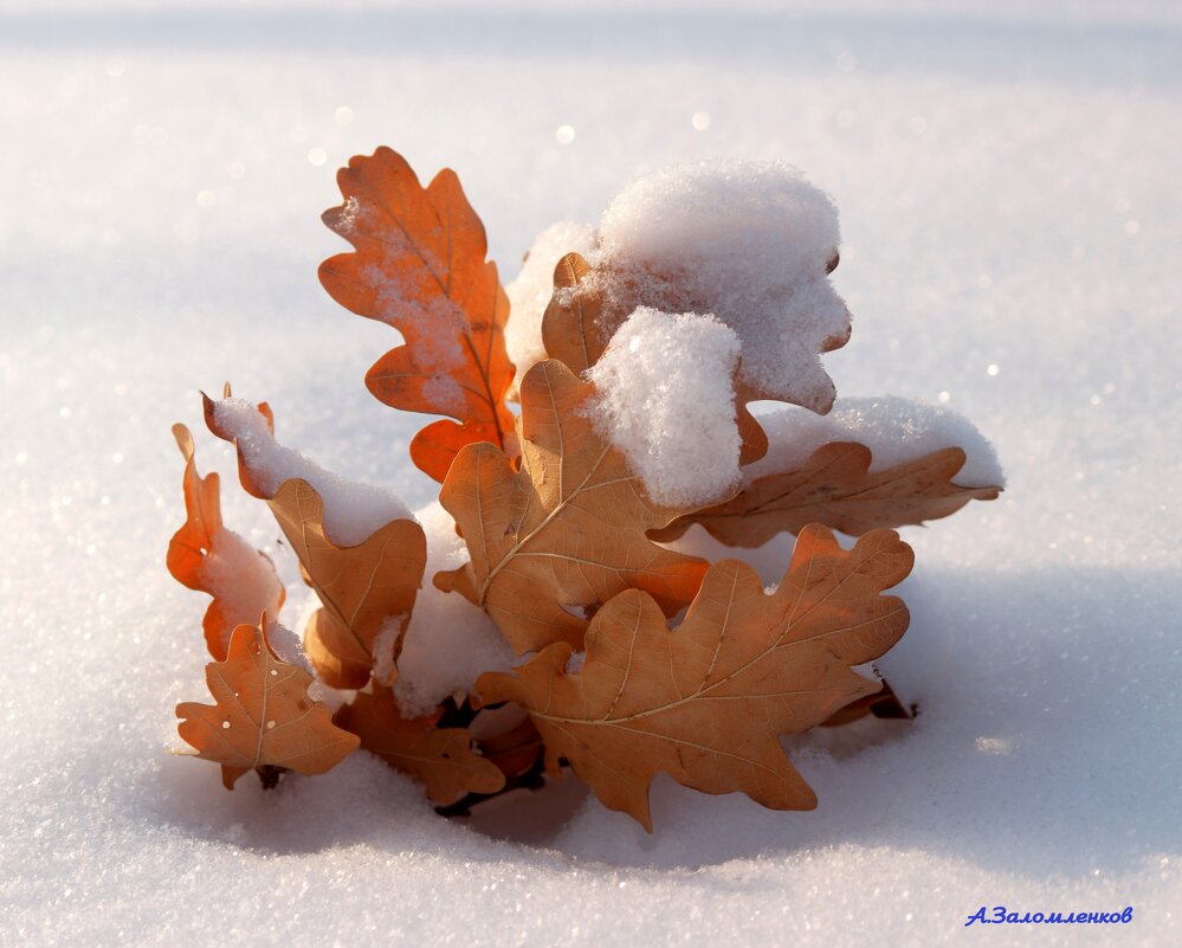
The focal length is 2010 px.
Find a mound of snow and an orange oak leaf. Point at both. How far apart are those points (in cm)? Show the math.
Mound of snow: pixel (672, 405), depth ≈ 43.2 cm
Orange oak leaf: pixel (717, 677), depth ≈ 45.8 cm
Difference across the image ≈ 6.2 cm
Depth difference = 45.8 - 43.2 = 2.6 cm
Total distance = √(difference across the image² + depth difference²) = √(6.2² + 2.6²) = 6.7 cm
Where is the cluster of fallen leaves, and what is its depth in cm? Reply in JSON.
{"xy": [541, 556], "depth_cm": 46.1}
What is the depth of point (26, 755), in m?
0.485
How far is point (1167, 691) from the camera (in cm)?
47.6
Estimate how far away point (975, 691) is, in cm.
50.5
